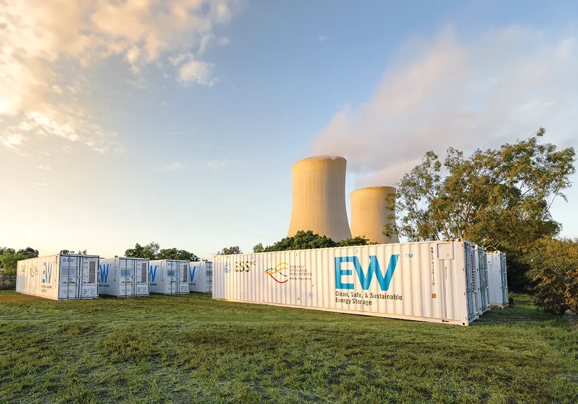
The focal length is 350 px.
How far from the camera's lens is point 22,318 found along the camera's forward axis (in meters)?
13.4

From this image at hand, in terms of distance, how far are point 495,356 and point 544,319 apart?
8.19 meters

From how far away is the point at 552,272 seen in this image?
15133 mm

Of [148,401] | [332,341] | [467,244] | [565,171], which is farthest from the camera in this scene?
[565,171]

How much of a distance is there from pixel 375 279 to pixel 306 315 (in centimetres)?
333

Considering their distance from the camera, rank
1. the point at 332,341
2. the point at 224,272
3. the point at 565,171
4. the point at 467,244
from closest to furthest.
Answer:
the point at 332,341, the point at 467,244, the point at 224,272, the point at 565,171

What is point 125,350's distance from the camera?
8180 millimetres

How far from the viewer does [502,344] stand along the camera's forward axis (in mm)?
9133

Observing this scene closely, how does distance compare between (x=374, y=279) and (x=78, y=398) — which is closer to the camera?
(x=78, y=398)

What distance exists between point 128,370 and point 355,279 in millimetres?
10237

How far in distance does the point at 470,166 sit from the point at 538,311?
14980 mm

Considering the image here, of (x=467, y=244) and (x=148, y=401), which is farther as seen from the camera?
(x=467, y=244)

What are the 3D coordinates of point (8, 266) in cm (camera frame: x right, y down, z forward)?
(-2901, 668, 3575)

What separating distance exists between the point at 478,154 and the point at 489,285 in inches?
557

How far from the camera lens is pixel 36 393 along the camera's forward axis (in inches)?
232

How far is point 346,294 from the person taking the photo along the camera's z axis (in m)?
15.4

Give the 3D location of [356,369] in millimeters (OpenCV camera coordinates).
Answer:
(1343, 3309, 6824)

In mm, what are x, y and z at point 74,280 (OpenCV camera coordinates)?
(-13845, 5064, 22312)

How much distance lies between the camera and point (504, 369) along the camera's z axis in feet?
22.9

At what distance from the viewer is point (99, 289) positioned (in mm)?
27406

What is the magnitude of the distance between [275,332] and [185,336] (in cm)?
255

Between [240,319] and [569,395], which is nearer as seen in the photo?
[569,395]

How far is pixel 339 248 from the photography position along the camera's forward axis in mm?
15781
